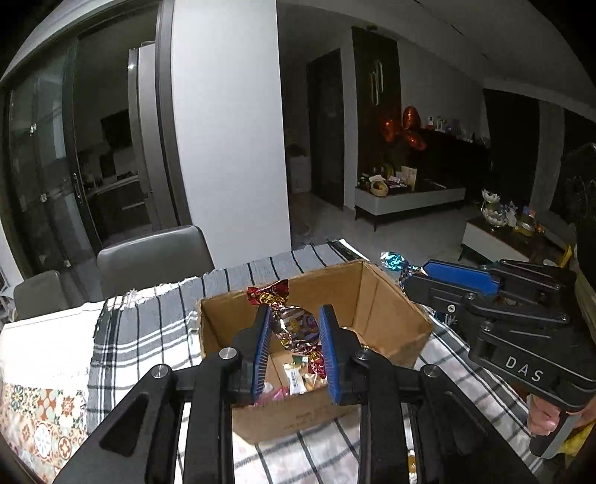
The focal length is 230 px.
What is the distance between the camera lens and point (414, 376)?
68mm

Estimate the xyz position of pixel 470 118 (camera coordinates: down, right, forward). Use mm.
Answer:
(-2301, 3004, 2532)

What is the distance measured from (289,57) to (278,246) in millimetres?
3022

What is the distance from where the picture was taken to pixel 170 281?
22.04 inches

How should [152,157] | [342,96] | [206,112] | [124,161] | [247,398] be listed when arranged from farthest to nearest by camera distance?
[124,161] → [342,96] → [152,157] → [206,112] → [247,398]

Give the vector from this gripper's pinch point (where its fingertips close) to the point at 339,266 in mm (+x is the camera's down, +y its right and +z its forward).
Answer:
(-17, 59, 172)

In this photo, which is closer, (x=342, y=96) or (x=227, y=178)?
(x=227, y=178)

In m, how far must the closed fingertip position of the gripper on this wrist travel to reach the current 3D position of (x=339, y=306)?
0.23

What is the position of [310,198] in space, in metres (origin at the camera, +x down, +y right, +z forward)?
(-0.791, 0.228, 3.274)

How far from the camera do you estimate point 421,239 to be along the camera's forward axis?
6.932 feet

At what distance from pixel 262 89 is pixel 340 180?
1.90m

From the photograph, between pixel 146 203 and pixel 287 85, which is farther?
pixel 287 85

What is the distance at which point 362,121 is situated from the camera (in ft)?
6.75

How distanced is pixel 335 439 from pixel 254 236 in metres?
1.29

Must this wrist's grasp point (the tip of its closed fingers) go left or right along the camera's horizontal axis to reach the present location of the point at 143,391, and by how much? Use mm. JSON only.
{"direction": "left", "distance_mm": 51}

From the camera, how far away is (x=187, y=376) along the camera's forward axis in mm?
69

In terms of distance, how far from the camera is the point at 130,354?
333 mm

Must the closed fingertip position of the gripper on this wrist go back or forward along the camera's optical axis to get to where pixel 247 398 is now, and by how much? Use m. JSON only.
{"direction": "back", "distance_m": 0.064}

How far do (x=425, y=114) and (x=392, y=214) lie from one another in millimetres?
1488

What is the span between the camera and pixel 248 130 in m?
1.10

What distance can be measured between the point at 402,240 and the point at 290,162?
2018 millimetres

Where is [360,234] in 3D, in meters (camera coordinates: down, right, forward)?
(-0.192, 0.661, 2.257)

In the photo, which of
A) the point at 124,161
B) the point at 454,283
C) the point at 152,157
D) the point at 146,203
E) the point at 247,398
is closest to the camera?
the point at 247,398

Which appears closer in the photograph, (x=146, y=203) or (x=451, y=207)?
(x=146, y=203)

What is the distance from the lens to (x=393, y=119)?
209.9cm

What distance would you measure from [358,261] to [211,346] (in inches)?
8.69

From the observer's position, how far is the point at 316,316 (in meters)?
0.33
